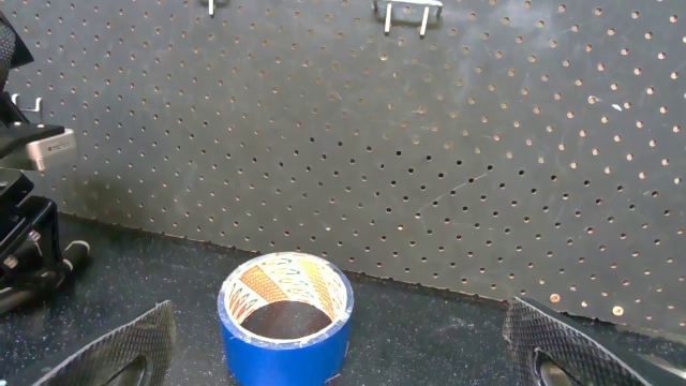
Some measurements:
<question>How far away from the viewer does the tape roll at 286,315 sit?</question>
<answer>Approximately 28.4 cm</answer>
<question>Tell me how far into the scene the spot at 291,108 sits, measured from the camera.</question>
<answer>Approximately 31.8 cm</answer>
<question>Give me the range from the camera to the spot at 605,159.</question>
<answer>Approximately 28.6 cm</answer>
